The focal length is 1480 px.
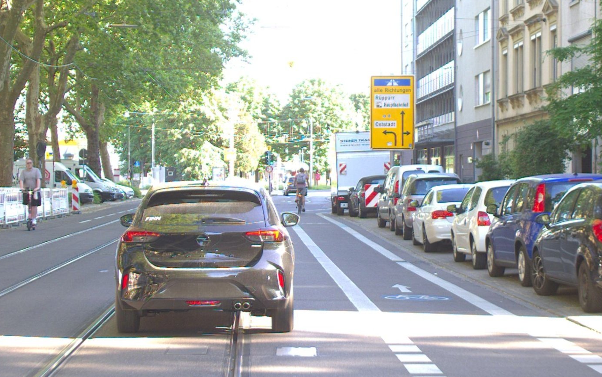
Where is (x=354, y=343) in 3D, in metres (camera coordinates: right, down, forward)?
(0.48, 1.37, 13.26)

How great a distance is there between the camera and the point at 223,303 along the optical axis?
43.0ft

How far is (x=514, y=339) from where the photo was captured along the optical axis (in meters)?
13.8

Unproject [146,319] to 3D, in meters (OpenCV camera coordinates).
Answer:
(-1.41, 1.19, 13.56)

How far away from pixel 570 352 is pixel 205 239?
334 cm

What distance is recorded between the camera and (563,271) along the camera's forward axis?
18.4 m

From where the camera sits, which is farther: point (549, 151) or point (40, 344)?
point (549, 151)

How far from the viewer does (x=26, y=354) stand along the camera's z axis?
12313 mm

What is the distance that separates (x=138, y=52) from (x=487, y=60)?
1952cm

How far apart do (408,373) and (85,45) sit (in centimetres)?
6626

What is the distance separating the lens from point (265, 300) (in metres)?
13.2

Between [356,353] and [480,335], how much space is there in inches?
77.7

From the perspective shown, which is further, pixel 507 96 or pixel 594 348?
pixel 507 96

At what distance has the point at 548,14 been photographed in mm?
53797

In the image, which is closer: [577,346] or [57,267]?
[577,346]

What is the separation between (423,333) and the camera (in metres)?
14.1

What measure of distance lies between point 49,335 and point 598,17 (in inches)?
1394

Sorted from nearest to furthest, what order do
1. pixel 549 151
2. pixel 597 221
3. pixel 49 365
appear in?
pixel 49 365
pixel 597 221
pixel 549 151

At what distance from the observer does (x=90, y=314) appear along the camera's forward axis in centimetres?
1581

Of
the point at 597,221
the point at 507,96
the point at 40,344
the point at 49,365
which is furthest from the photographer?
the point at 507,96

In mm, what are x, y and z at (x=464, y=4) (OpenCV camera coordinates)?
(8601, -9612, 78151)

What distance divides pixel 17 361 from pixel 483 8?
61.0m

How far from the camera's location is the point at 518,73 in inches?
2444
